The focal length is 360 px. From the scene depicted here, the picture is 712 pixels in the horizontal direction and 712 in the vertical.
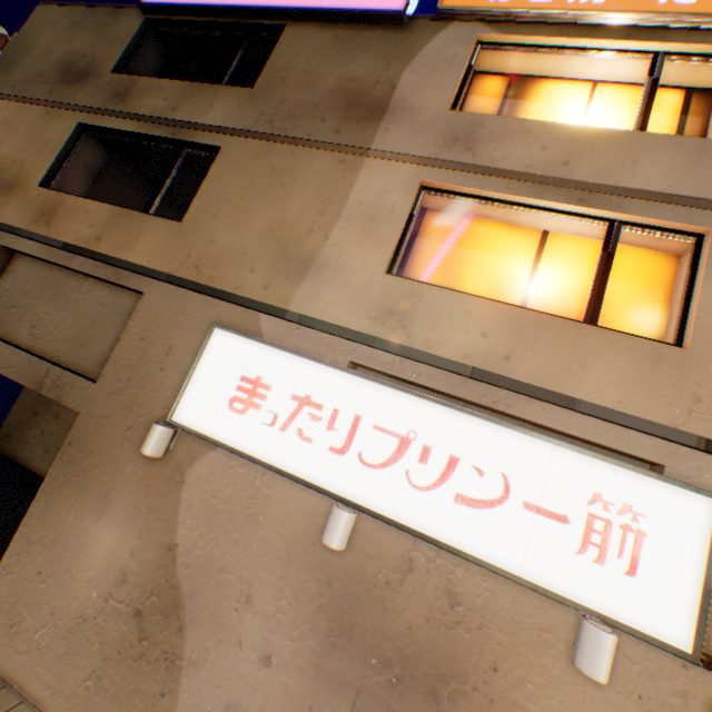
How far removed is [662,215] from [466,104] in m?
3.80

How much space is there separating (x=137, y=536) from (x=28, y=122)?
9.28m

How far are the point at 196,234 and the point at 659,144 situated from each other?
22.9ft

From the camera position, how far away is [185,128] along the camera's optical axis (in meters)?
6.82

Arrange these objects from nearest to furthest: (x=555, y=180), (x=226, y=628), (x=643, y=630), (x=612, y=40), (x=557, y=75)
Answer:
(x=643, y=630)
(x=226, y=628)
(x=555, y=180)
(x=612, y=40)
(x=557, y=75)

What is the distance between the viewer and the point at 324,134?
20.0 ft

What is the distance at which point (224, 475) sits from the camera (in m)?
4.78

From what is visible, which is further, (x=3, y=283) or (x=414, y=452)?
(x=3, y=283)

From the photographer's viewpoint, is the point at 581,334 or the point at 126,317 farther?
the point at 126,317

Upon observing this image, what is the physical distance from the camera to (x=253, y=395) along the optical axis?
4.76m

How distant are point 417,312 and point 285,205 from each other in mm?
2902

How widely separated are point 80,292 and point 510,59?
8.73m

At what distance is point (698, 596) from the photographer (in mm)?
3312

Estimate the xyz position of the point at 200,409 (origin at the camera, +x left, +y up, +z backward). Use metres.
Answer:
(2.12, -0.74, -4.86)

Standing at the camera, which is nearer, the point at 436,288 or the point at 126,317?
the point at 436,288

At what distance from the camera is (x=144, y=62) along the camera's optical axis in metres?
8.32

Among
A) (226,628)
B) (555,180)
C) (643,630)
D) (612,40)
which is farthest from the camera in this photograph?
(612,40)

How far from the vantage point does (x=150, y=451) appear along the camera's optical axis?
4.65m

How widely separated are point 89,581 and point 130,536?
767 millimetres

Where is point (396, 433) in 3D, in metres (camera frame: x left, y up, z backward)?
(-0.49, -0.92, -4.26)

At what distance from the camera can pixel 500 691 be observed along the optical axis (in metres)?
3.59

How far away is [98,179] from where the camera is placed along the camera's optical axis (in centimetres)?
809

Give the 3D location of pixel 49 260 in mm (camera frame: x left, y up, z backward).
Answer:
(5684, 1764, -6602)
